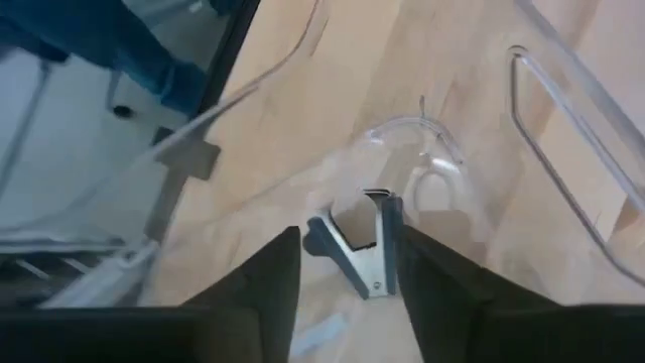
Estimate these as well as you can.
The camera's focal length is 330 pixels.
Prompt: how far do I still have to push forward to be even with the grey staple remover at (360, 255)
Use millimetres. Answer in a sentence.
Response: The axial distance from the jaws to the grey staple remover at (360, 255) is 47 mm.

Prompt: By how much, and which way, is the grey staple remover at (360, 255) off to the side of the gripper in millimetres? Answer in a sentence.
Response: Relative to the jaws, the side-to-side position of the grey staple remover at (360, 255) is 10 mm to the right.

Prompt: As the gripper's camera sees it, which way, up or down, to aim at the grey staple remover at (360, 255)? Answer in a sentence.
Response: The gripper, to aim squarely at the grey staple remover at (360, 255), must move in the image down.

